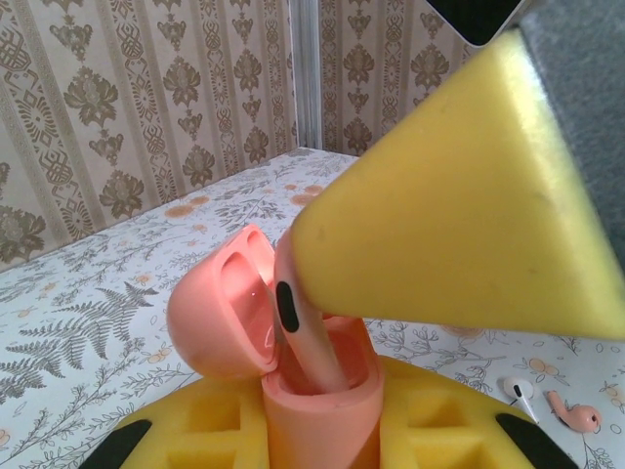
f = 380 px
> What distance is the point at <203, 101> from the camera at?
It's roughly 631 millimeters from the lens.
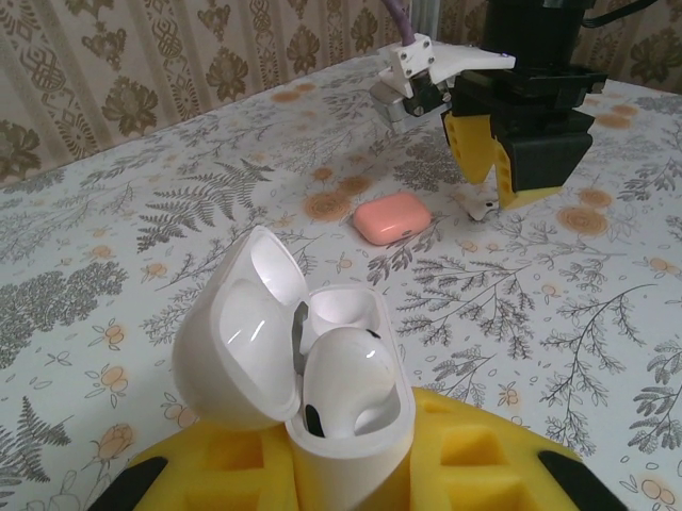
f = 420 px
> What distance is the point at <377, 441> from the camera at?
It's roughly 60 millimeters from the lens.
